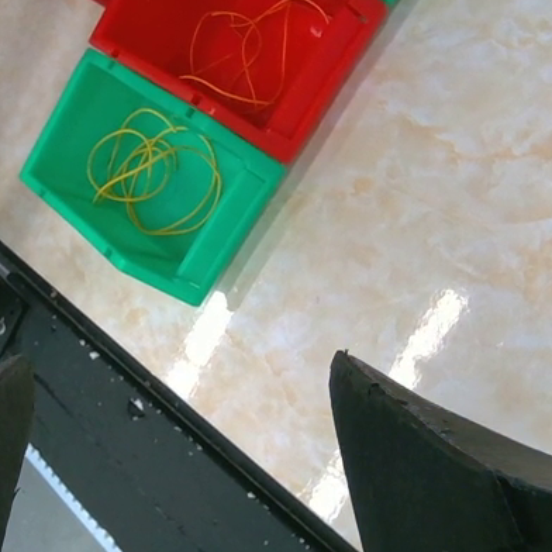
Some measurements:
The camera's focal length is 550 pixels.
Prompt: How much farther forward along the tool axis is the red bin near (157, 17) than the fingertips (mm)?
Response: 367 millimeters

Prompt: How much farther forward along the tool axis is the green bin near (183, 279) than the fingertips (mm)?
Response: 184 millimeters

Prompt: Compute the lateral displacement of the red bin near (157, 17) from the center of the fingertips. In mm, please.
Response: 27 millimeters left

